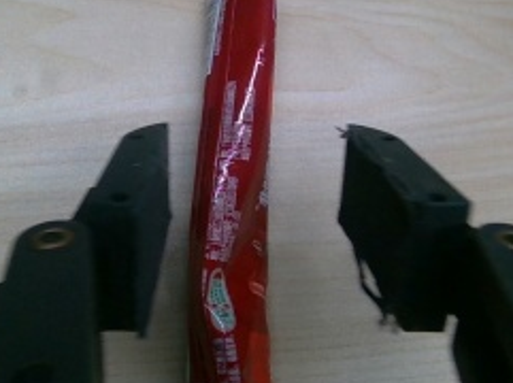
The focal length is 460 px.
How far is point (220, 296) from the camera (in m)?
0.099
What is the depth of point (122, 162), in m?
0.084
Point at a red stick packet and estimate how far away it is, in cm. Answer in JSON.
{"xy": [237, 173], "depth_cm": 11.1}
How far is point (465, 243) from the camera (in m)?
0.072
